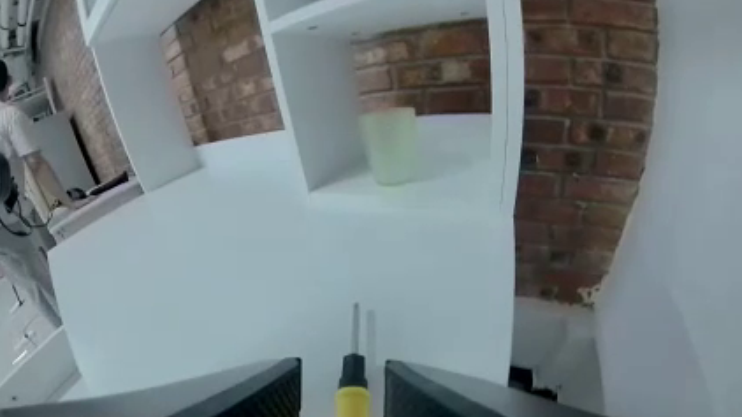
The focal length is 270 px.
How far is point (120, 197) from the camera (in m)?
1.16
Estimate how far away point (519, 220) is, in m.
0.59
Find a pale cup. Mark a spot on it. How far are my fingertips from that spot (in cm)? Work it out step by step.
Where the fingertips would meet: at (329, 363), depth ≈ 10.7 cm
Pale cup: at (392, 145), depth ≈ 34.4 cm
Forward = object depth - fingertip depth = 34.4 - 10.7 = 23.7 cm
Right of the fingertips ≈ 7.1 cm
Down from the fingertips ≈ -17.9 cm
Straight-line distance = √(forward² + right² + down²) = √(23.7² + 7.1² + (-17.9)²) = 30.5 cm
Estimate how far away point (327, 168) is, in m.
0.44
